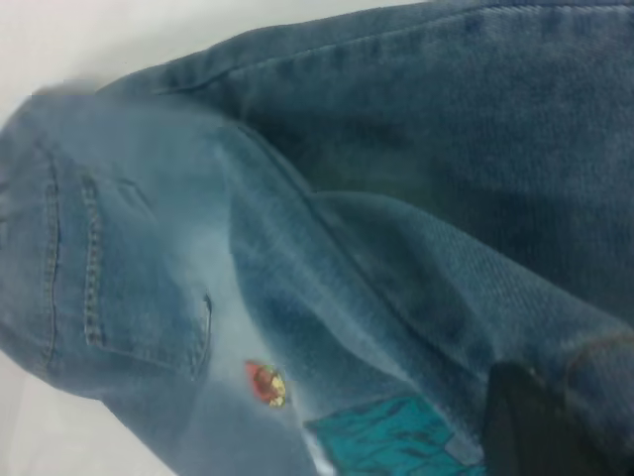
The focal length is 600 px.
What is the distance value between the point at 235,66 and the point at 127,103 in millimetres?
84

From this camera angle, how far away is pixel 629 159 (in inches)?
8.92

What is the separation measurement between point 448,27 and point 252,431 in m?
0.222

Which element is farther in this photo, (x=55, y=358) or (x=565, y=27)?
(x=55, y=358)

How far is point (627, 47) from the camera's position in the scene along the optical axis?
22.8 centimetres

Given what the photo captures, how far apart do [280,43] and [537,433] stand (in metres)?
0.255

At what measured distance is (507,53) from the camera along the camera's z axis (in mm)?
248

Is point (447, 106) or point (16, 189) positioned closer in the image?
point (447, 106)

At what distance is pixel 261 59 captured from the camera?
1.027ft

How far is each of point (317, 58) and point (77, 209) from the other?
0.206m

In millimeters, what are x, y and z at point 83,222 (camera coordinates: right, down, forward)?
(-151, -14, 402)

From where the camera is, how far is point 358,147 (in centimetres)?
28.4

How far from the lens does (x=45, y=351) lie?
0.430 m

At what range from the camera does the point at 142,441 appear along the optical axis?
0.382 metres

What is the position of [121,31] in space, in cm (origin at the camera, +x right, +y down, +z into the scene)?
(-11.9, -13.3, 38.1)

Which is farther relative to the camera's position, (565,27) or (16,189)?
(16,189)

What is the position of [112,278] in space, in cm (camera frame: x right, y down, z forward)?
(-12.8, 2.2, 38.8)

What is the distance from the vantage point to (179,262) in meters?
0.347

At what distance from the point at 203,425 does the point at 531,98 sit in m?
0.243

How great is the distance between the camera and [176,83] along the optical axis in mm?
347

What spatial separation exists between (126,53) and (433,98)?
21.2 centimetres
